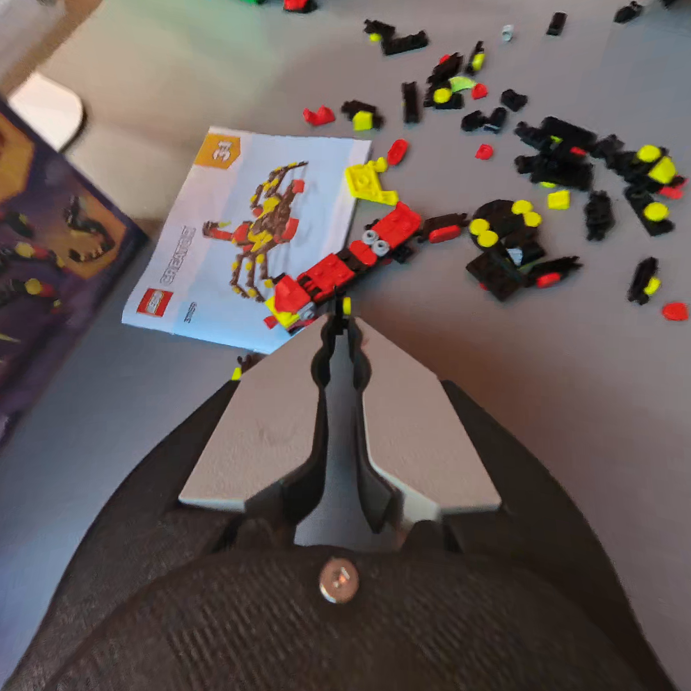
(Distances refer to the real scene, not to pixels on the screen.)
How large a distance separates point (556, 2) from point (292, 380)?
0.990 ft

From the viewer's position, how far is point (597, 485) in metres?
0.133

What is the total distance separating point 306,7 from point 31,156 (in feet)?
0.712

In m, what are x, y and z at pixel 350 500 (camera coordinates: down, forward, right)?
(0.067, 0.140, 0.002)

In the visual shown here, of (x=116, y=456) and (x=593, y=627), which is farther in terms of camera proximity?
(x=116, y=456)

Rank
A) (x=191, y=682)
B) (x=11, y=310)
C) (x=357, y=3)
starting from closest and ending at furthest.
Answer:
(x=191, y=682)
(x=11, y=310)
(x=357, y=3)

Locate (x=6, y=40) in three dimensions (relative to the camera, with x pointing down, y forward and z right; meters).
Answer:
(-0.132, 0.143, -0.147)

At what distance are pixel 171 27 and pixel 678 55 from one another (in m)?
0.333

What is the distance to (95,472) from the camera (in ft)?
0.503

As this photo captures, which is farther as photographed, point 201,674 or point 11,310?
point 11,310

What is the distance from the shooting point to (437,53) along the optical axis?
214mm

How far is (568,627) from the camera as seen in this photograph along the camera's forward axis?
0.045 meters

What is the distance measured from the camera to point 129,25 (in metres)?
0.253

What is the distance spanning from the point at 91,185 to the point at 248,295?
0.083 m

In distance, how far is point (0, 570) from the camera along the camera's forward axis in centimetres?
14.4

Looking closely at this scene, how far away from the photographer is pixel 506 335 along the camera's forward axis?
0.509 ft

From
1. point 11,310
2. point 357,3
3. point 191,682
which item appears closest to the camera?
point 191,682

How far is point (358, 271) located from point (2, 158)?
14.0cm

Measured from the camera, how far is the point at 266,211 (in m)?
0.188

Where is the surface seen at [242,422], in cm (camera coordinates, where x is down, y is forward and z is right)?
(1.9, 8.1, -2.5)

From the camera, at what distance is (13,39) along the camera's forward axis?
0.145 metres

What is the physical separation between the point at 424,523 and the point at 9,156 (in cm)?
18.2
